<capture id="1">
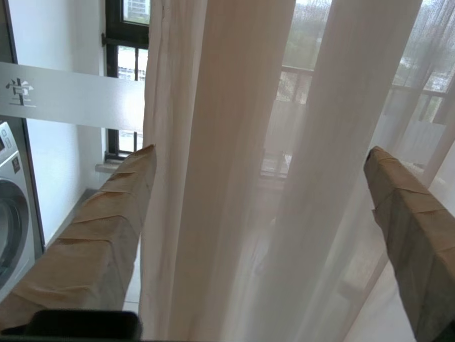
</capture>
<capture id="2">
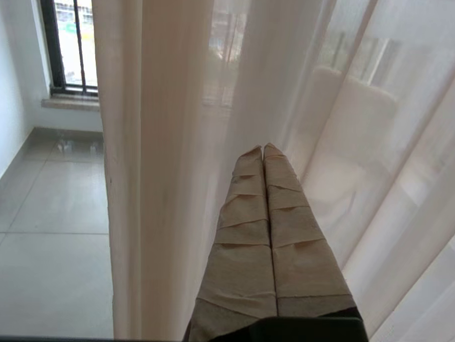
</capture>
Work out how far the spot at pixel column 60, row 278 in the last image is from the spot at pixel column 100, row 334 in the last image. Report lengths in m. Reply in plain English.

Straight-line distance, the spot at pixel column 60, row 278 in the last image to the spot at pixel column 100, row 334 in the last image: 0.31m.

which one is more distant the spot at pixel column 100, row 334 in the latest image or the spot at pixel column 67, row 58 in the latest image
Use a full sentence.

Of the spot at pixel column 100, row 334 in the latest image and the spot at pixel column 67, row 58 in the latest image, the more distant from the viewpoint is the spot at pixel column 67, row 58 in the latest image.

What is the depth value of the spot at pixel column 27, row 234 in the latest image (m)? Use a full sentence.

The spot at pixel column 27, row 234 in the latest image lies at roughly 1.46m from the camera.

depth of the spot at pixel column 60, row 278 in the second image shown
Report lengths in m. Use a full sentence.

Along the camera's viewing axis, the spot at pixel column 60, row 278 in the second image shown is 1.33m out.

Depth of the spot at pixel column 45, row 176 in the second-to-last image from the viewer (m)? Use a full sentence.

The distance between the lens and the spot at pixel column 45, row 176 in the second-to-last image is 1.58m.

